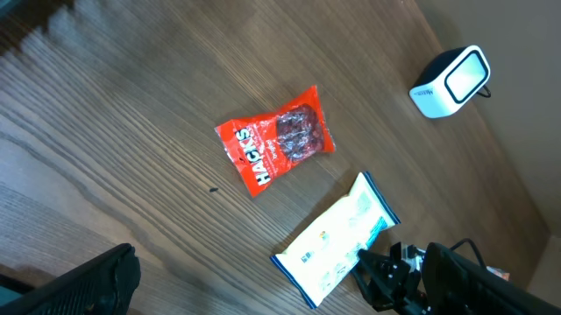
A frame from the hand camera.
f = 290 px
- Suppose the small white box-shaped scanner near <454, 75> is centered in the frame; which way should the camera turn to center the packet near <269, 140> instead, right or left?
= left
- Which piece, right or left, would the packet near <269, 140> land in if the picture were sliced top to bottom at a point between the packet near <269, 140> and the small white box-shaped scanner near <454, 75>?
= left
